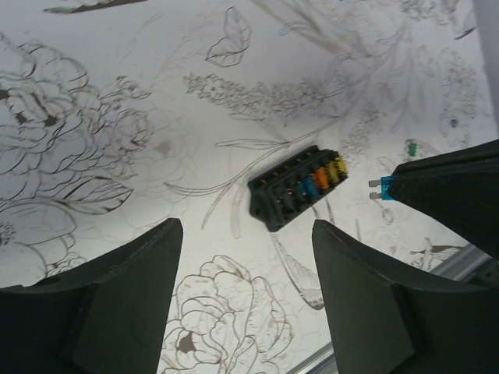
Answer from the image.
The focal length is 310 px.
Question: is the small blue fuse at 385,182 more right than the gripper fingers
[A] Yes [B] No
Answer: [A] Yes

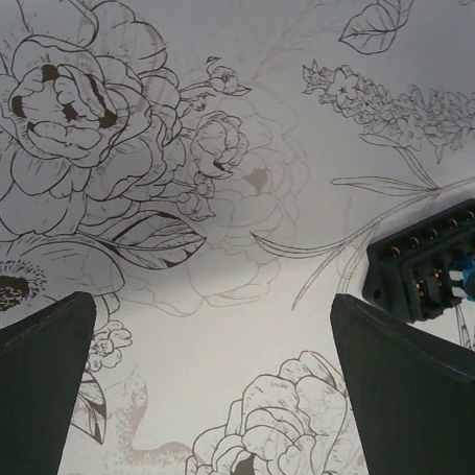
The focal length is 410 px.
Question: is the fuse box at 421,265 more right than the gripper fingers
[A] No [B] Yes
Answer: [B] Yes

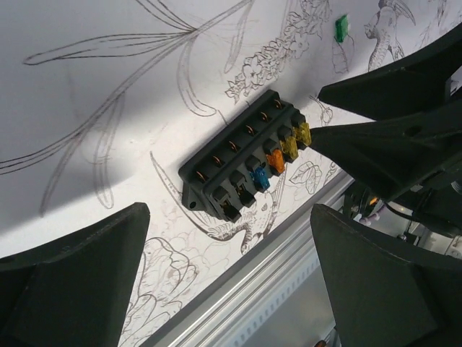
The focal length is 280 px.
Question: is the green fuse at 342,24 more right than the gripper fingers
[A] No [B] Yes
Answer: [B] Yes

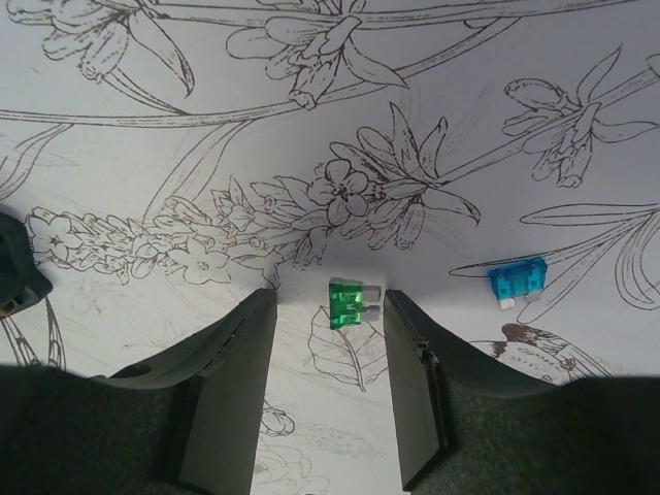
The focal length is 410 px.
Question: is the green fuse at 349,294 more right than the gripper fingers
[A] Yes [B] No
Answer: [A] Yes

